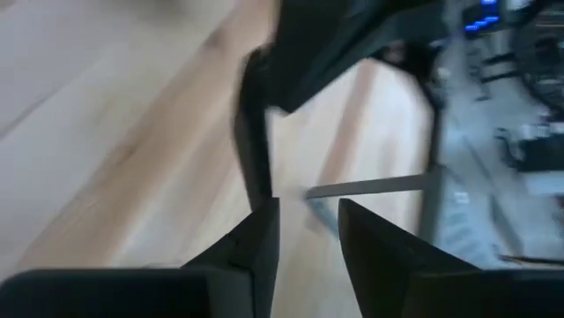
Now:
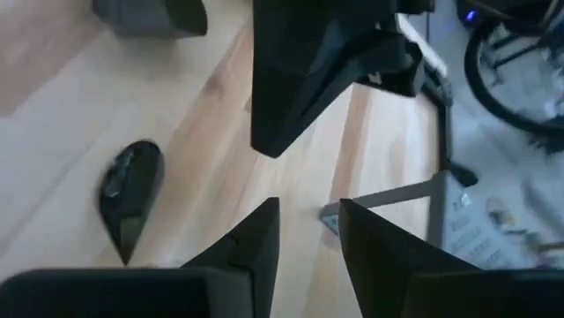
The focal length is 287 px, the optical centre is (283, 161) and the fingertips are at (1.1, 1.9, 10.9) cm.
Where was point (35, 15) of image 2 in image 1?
out of view
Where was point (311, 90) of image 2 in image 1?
[343, 38]
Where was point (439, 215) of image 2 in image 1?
[432, 210]
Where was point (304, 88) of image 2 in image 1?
[338, 34]
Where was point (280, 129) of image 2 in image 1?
[300, 82]
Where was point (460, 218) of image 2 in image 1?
[454, 215]
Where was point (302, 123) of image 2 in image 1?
[323, 79]
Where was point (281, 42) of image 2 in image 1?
out of view
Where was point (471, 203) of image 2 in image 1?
[469, 202]
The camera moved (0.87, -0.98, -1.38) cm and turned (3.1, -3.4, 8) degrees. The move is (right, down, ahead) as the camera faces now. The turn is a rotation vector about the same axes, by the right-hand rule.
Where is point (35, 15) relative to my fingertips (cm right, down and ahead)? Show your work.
Same point in image 1: out of view, so can't triangulate
Depth ≈ 20.0 cm
Right of the camera = (x - centre x) · depth / focal length = (35 - 283) · 20.0 / 287 = -17.3 cm
Down from the camera = (y - centre y) · depth / focal length = (15 - 161) · 20.0 / 287 = -10.2 cm
Offset = (right, down, depth) - fingertips = (-17.3, -10.2, 20.0) - (1.1, 1.9, 10.9) = (-18.4, -12.1, 9.1) cm
Between the fingers? no
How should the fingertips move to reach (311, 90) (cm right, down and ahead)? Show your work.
Same point in image 1: (343, 38)
Lens distortion: small
Corrected for the turn = (343, 38) rotated by (-3.1, 3.4, -8) degrees = (343, 46)
Parallax in y = 46 - 90 = -44 px
Pixels from centre = 46 - 161 = -115 px
Depth = (focal length · move down - pixels from centre · move ahead) / parallax = (287 · (-0.98) - (-115) · (-1.38)) / (-44) = (-281.26 - 158.7) / (-44) = -439.96 / (-44) = 10.0 cm
Right of the camera = (x - centre x) · depth / focal length = (311 - 283) · 10.0 / 287 = 1.0 cm
Down from the camera = (y - centre y) · depth / focal length = (90 - 161) · 10.0 / 287 = -2.5 cm
Offset = (right, down, depth) - fingertips = (1.0, -2.5, 10.0) - (1.1, 1.9, 10.9) = (-0.1, -4.4, -0.9) cm
Between the fingers? no
